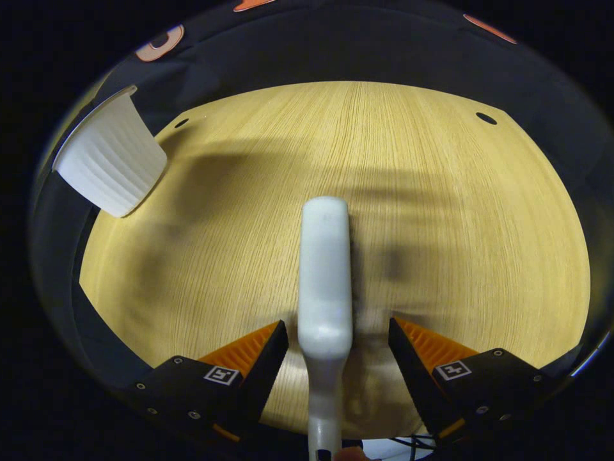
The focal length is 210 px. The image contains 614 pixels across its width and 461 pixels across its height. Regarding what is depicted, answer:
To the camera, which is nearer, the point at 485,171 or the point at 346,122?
the point at 485,171

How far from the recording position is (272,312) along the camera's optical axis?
17.7 centimetres

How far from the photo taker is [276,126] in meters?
0.31

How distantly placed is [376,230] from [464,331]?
0.15 m

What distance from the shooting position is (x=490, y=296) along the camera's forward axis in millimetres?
134

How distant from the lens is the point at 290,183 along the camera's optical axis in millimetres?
238

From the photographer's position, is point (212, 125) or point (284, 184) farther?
point (212, 125)

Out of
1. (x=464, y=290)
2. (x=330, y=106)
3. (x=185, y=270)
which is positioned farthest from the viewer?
(x=330, y=106)

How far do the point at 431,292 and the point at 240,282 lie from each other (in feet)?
0.61

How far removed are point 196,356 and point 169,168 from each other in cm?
37.9

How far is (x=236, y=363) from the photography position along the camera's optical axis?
0.09 meters

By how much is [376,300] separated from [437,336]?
7.2 centimetres

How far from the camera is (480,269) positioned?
14.9 cm

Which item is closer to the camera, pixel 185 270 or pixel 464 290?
pixel 464 290

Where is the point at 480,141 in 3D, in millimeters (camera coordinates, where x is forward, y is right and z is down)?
(229, 301, -188)

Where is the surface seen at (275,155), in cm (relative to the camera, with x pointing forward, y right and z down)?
(26.9, -4.6, -12.0)

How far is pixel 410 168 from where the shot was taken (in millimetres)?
218

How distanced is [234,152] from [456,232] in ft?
1.10

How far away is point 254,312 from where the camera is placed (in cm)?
17.9

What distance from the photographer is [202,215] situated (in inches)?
9.77

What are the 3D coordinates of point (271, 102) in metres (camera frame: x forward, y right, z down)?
(0.372, -0.091, -0.328)

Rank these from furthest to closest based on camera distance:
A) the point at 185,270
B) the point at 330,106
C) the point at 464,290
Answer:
the point at 330,106 > the point at 185,270 > the point at 464,290

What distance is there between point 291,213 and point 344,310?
0.430 feet
